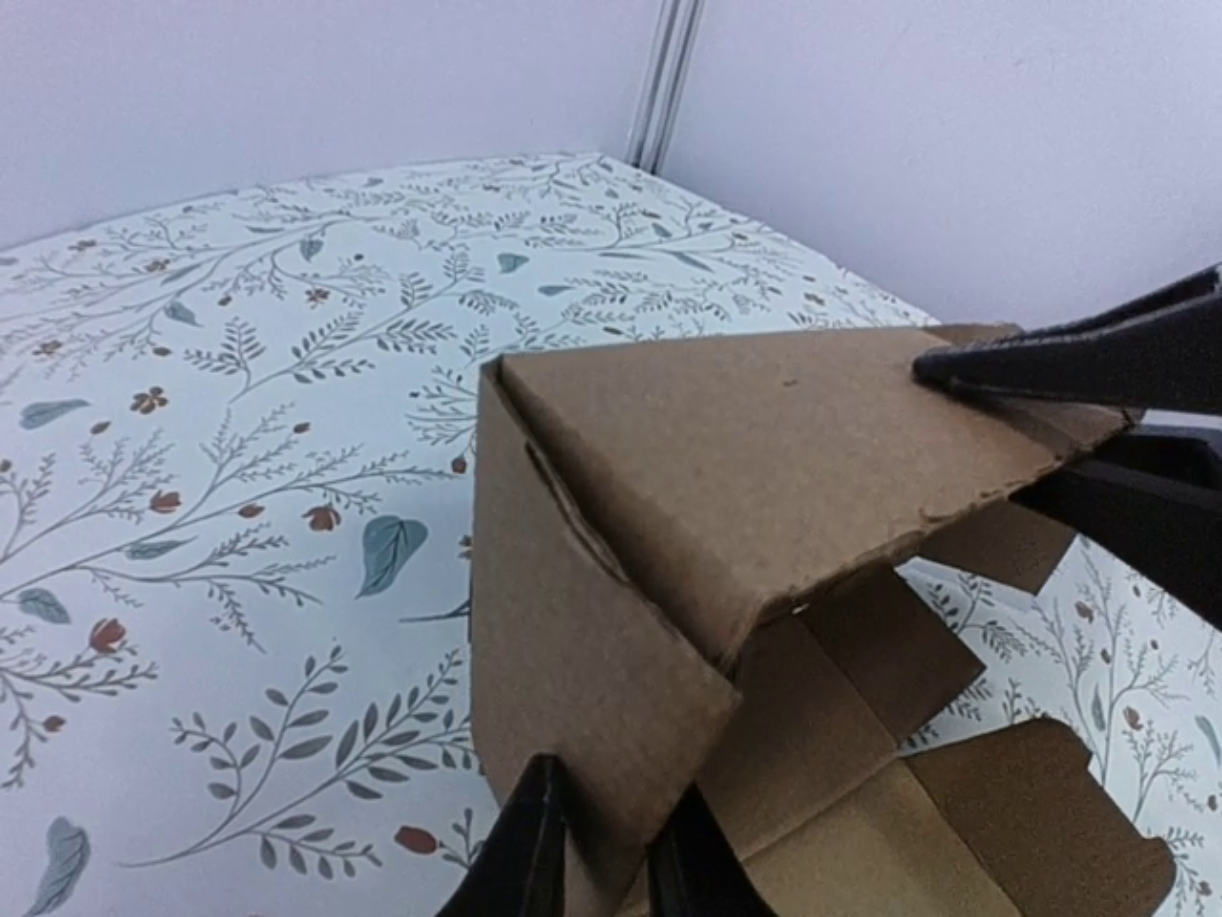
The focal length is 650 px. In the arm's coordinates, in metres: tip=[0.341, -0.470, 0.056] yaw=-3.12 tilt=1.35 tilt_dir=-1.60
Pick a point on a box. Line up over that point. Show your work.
Box: at (701, 507)
Spot straight below the gripper: (608, 786)
Offset right in the image ≈ -0.003 m
Offset up in the image ≈ 0.005 m
Image right, in the arm's axes = (cos(yaw), sin(yaw)) = (cos(-3.12), sin(-3.12)) = (-1.000, -0.022)
Image up, in the arm's axes = (-sin(yaw), cos(yaw)) = (0.022, -1.000)
Move = offset right · image right + offset up · image up = -0.003 · (-1.000, -0.022) + 0.005 · (0.022, -1.000) = (0.003, -0.005) m
Target = tip + move = (0.341, -0.470) + (0.003, -0.005) = (0.344, -0.475) m
Distance to move = √(0.003² + (-0.005)²) = 0.006 m
Lined up before moving (within 0.02 m)? 0.006 < 0.02, so yes
